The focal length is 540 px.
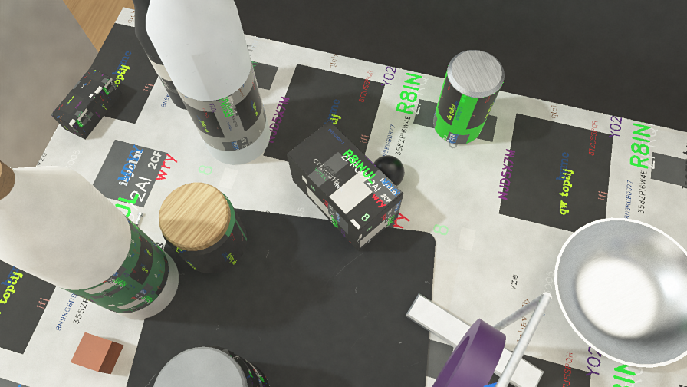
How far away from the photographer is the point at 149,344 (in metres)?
0.621

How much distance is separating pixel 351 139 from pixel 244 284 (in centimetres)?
23.7

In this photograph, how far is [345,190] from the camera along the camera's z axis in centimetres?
60.7

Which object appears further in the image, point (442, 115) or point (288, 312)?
point (442, 115)

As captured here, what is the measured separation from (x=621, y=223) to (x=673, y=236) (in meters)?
0.086

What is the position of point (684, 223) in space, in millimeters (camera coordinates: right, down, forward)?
(428, 37, 675)

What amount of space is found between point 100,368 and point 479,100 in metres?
0.516

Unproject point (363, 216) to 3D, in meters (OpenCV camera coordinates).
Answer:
(0.022, 0.025, 0.595)

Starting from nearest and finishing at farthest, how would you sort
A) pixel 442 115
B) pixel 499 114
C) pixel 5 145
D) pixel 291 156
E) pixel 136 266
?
pixel 136 266 → pixel 291 156 → pixel 442 115 → pixel 499 114 → pixel 5 145

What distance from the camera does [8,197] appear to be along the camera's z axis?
375 mm

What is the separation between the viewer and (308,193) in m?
0.671

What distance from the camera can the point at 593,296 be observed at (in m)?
0.637

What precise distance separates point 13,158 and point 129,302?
0.441 m

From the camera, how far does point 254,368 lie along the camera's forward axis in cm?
53.8

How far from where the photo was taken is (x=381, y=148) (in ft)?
2.363

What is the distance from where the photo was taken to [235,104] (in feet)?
1.939

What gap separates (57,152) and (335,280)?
1.360 ft

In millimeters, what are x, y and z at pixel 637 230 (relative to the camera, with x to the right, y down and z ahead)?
(351, 44, 642)

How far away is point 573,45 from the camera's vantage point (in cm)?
77.8

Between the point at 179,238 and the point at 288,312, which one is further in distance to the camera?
the point at 288,312

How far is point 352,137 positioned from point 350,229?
0.157m

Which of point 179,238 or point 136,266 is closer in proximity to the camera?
point 136,266

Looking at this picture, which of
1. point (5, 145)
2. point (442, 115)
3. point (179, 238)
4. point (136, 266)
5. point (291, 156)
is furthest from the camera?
point (5, 145)
